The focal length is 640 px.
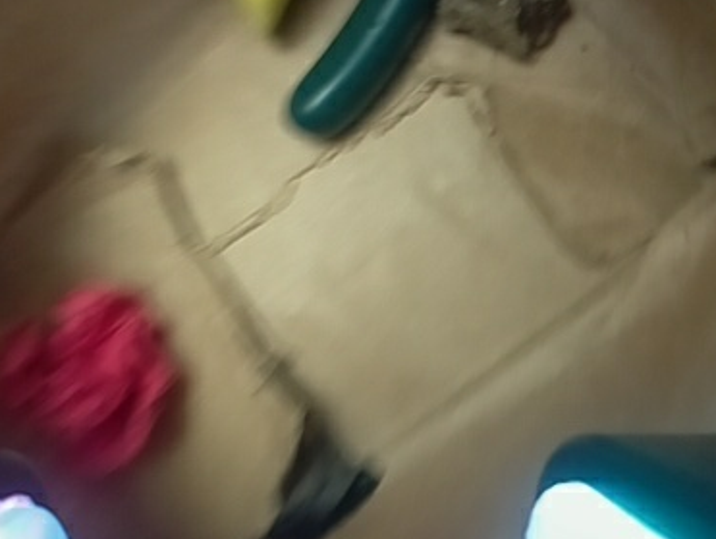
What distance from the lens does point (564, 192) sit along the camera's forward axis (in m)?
0.22

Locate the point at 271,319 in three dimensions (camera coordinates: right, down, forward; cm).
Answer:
(-3.1, 1.8, 23.1)

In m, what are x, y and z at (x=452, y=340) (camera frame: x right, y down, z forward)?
(0.033, 0.025, 0.224)

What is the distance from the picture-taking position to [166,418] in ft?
0.76

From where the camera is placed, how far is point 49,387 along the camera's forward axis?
0.20m

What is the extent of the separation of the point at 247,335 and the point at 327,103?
0.09 m

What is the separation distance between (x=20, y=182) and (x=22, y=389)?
87 mm

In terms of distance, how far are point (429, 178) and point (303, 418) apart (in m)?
0.10

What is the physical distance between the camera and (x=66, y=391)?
19.8 centimetres

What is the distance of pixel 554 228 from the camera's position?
0.22 m

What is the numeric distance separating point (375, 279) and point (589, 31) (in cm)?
11.1

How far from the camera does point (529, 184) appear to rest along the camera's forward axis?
221mm

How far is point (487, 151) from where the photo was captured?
0.733ft

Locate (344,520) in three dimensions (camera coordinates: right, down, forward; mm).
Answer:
(-4, 88, 223)

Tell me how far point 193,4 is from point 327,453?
0.17 metres

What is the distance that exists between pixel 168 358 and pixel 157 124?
0.293ft

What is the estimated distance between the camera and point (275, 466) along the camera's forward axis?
0.747 ft

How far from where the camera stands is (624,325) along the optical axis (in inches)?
8.40
